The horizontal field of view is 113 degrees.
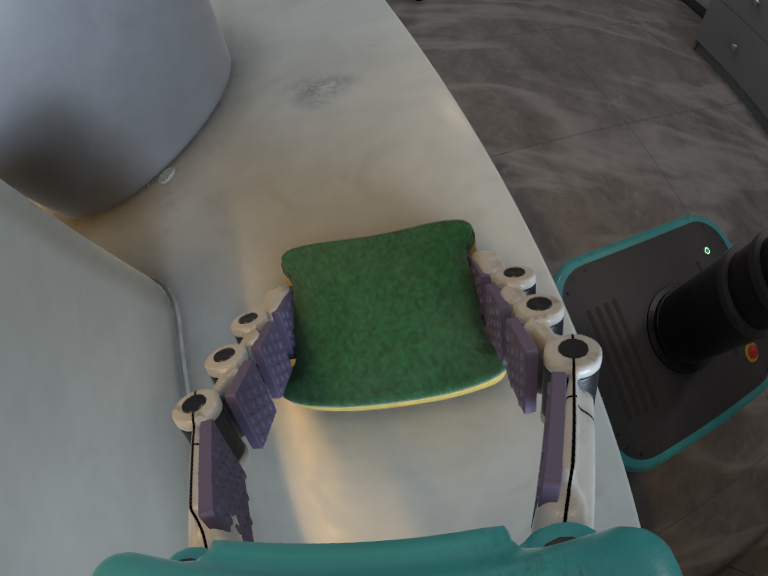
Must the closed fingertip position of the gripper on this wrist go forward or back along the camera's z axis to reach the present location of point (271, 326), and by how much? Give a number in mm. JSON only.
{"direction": "back", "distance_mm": 18}

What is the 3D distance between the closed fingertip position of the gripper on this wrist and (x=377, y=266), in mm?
17

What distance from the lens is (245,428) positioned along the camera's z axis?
103 millimetres

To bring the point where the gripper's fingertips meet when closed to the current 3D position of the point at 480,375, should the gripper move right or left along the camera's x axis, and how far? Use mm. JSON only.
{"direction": "right", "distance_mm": 34}

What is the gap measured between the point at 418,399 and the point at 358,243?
6.5cm

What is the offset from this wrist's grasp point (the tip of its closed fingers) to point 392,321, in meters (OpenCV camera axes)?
(0.003, 0.003, -0.008)

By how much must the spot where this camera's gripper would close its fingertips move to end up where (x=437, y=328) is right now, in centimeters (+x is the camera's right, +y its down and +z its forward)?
(1.9, 0.6, -1.1)

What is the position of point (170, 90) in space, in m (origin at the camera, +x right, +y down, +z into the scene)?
(-0.133, -0.123, 0.197)

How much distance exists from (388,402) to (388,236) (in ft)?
0.211

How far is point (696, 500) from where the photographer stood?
703 mm

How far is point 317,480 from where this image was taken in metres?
0.155

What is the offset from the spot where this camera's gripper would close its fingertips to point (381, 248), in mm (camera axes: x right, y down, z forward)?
(-1, -24, 3)

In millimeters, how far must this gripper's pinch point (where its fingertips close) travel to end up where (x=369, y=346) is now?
17

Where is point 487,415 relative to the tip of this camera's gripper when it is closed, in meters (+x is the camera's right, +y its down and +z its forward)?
(0.044, 0.045, 0.005)

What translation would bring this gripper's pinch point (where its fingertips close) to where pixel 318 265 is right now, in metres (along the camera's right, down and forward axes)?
(-0.026, -0.018, 0.005)

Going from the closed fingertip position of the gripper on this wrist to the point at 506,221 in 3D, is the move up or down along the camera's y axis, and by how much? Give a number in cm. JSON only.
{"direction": "up", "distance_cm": 4.2}

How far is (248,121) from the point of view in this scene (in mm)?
236

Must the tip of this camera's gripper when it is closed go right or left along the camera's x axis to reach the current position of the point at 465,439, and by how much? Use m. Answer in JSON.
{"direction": "right", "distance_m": 0.034}

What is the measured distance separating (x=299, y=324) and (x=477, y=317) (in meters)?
0.068

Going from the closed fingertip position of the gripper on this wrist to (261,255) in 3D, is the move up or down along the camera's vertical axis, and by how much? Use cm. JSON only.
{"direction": "up", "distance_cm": 2.6}
